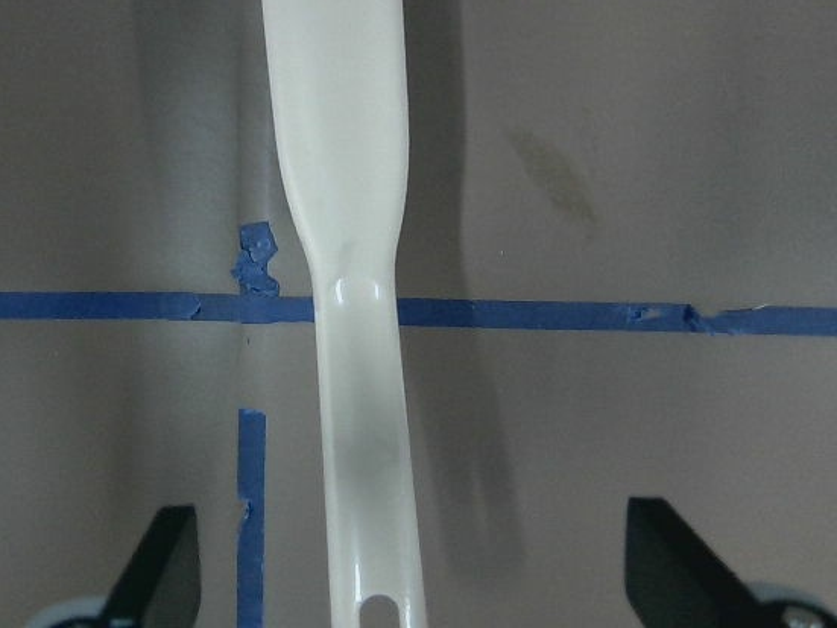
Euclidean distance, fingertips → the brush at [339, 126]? about 10.3cm
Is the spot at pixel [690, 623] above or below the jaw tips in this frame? below
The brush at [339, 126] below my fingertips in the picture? no
